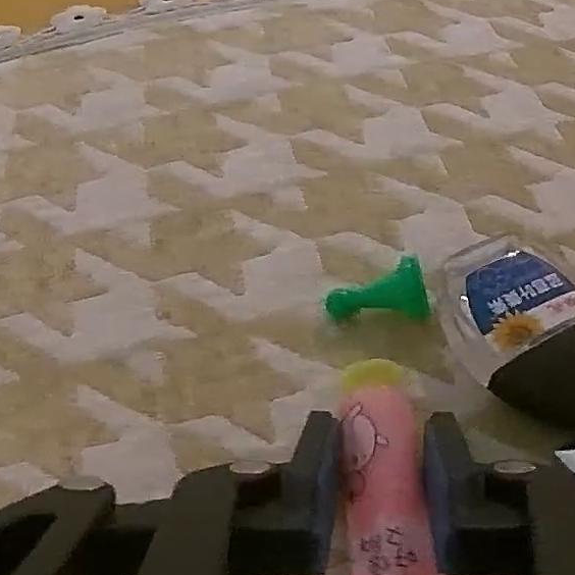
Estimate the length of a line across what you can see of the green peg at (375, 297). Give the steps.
Physical span ≈ 2.6 cm
Edge pixels: (325, 312), (424, 284)
Apparent span = √((424 − 325)² + (312 − 284)²) = 103 px
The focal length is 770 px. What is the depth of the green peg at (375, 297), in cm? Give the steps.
Depth = focal length × physical span ÷ apparent span = 770 × 2.6 ÷ 103 = 19.4 cm
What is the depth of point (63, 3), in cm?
28.0
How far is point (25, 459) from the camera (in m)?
0.159
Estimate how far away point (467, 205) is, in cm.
22.4
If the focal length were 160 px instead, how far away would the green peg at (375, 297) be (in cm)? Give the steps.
Depth = focal length × physical span ÷ apparent span = 160 × 2.6 ÷ 103 = 4.0 cm
